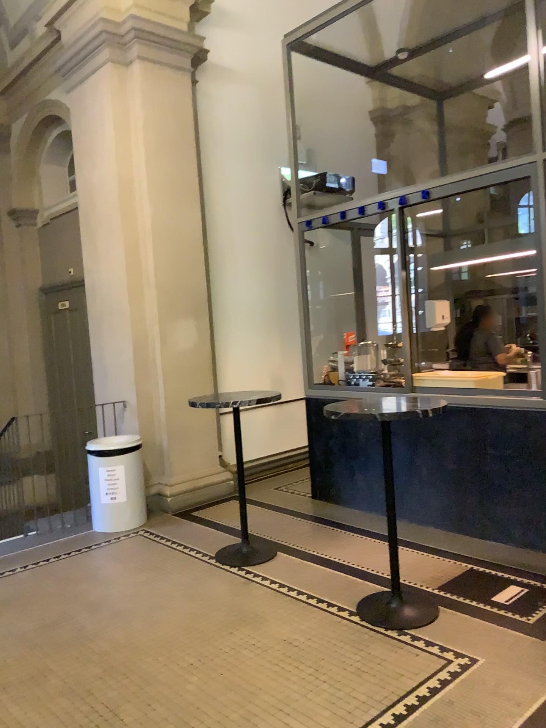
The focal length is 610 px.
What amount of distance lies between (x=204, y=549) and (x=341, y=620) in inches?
56.3

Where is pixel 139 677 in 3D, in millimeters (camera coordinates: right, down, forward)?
(-606, 1467, 2773)

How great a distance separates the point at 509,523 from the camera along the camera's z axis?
4051mm

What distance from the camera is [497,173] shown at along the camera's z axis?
3.97 meters

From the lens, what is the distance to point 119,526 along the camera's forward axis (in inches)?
187

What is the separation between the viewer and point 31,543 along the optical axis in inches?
181

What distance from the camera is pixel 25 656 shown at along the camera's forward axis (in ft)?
9.88

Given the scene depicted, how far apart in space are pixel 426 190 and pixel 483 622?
9.33 feet

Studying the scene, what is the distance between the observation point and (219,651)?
2.94 m

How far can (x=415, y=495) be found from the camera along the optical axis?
15.2ft

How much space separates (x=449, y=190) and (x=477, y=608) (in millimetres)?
2671

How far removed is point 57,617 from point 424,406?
2.80 m

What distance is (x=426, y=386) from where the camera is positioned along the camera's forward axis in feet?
14.8

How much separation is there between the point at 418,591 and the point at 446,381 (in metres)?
1.64

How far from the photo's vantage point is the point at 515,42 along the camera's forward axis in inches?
168

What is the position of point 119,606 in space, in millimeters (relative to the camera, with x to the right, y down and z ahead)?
(-881, 1445, 3508)

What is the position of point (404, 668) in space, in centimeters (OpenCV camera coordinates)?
(59, 138, 269)

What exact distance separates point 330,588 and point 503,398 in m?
1.70
